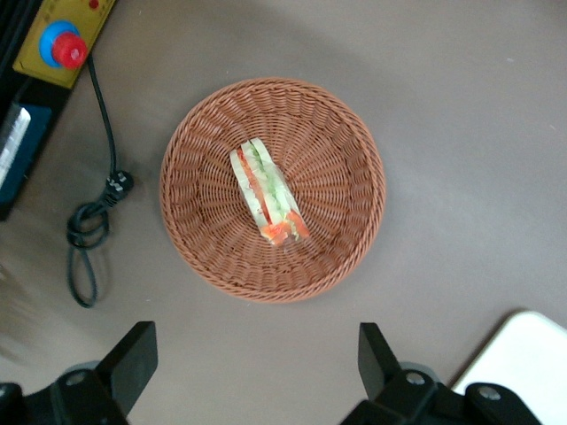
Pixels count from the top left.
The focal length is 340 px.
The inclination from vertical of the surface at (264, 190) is 42°.
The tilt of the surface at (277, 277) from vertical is 33°.
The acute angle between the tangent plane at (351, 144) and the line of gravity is 25°.
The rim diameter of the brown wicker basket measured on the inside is 0.273 m.
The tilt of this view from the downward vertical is 8°.
